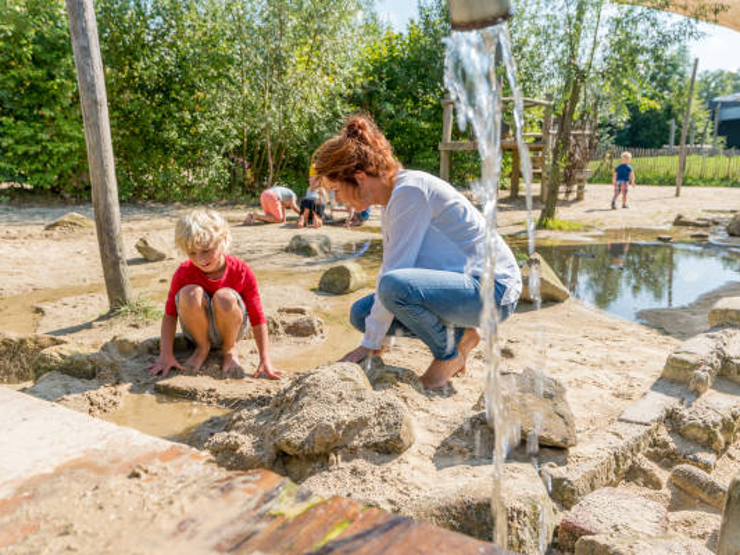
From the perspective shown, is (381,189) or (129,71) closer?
(381,189)

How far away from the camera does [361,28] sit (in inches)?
663

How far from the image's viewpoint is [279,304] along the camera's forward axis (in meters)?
5.05

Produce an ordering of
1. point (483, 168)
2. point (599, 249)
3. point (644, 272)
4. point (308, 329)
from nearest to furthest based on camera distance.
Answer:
point (483, 168), point (308, 329), point (644, 272), point (599, 249)

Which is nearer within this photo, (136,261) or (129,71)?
(136,261)

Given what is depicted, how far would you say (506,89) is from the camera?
50.7 ft

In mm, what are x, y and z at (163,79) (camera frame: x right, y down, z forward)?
(-4291, -4102, 11791)

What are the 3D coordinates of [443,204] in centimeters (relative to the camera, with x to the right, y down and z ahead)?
(38, -37, 292)

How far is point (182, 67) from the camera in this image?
1190 centimetres

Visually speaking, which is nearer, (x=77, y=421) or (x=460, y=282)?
(x=77, y=421)

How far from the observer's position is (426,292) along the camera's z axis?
2873mm

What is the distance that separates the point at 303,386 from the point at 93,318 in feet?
9.40

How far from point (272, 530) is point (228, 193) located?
12.9m

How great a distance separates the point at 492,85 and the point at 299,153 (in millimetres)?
12040

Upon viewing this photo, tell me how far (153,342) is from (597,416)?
8.80 ft

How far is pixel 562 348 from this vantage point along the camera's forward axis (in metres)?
3.88

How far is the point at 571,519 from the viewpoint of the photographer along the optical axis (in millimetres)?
1843

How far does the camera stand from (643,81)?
31.0 feet

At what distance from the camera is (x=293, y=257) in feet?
23.6

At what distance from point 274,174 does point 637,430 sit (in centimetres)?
1196

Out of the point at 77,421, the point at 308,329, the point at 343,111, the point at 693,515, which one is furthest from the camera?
the point at 343,111

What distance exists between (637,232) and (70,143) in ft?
34.0

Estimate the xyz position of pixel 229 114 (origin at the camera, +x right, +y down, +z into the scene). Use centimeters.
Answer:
(-306, -355, 1239)
